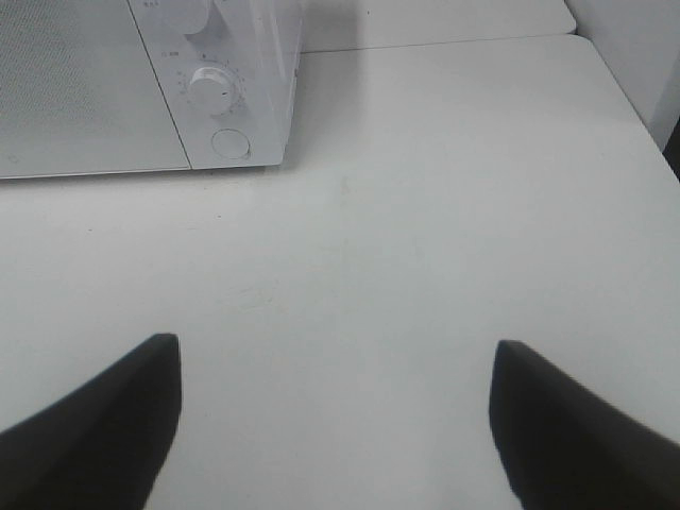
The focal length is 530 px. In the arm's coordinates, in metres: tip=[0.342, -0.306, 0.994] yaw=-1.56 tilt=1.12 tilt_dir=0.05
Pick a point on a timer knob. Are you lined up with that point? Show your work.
Timer knob: pixel (214, 85)
Going straight down, the gripper lands: below the picture
Offset right in the picture ≈ -0.105 m
Offset up in the picture ≈ 0.326 m
Picture right, in the arm's axes = (cos(yaw), sin(yaw)) = (cos(-1.56), sin(-1.56)) = (0.011, -1.000)
Picture up, in the arm's axes = (-sin(yaw), cos(yaw)) = (1.000, 0.011)
Move = offset right · picture right + offset up · picture up = -0.105 · (0.011, -1.000) + 0.326 · (1.000, 0.011) = (0.325, 0.109) m
Goal = tip + move = (0.342, -0.306) + (0.325, 0.109) = (0.667, -0.197) m
Length of the move = √(0.325² + 0.109²) = 0.343 m
Lined up (within 0.02 m)? 0.343 ≥ 0.02, so no
